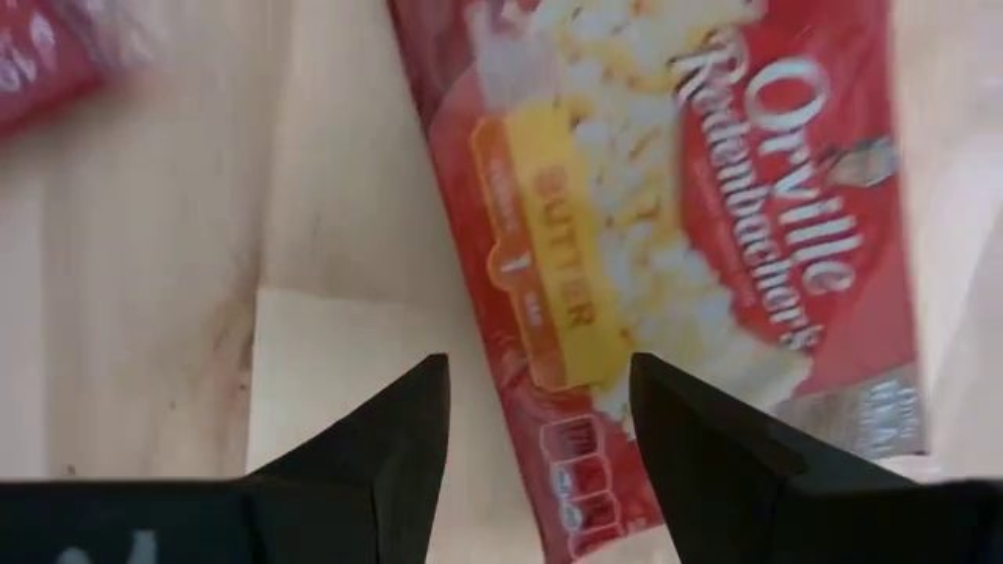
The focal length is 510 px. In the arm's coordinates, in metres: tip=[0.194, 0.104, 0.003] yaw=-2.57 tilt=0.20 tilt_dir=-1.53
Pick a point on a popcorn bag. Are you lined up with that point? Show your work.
Popcorn bag: pixel (71, 39)
Going straight down, the gripper lands at: (541, 362)
Gap right in the picture ≈ -0.090 m
Gap up in the picture ≈ 0.065 m
Picture right, in the arm's axes = (cos(yaw), sin(yaw)) = (cos(-2.57), sin(-2.57)) = (-0.841, -0.541)
Picture up, in the arm's axes = (-sin(yaw), cos(yaw)) = (0.541, -0.841)
Move = gap right × picture right + gap up × picture up = -0.090 × (-0.841, -0.541) + 0.065 × (0.541, -0.841) = (0.111, -0.006) m
Target = tip + move = (0.194, 0.104) + (0.111, -0.006) = (0.305, 0.098) m
Distance to move = √(0.111² + (-0.006)²) = 0.111 m
Lined up (within 0.02 m)? 0.111 ≥ 0.02, so no
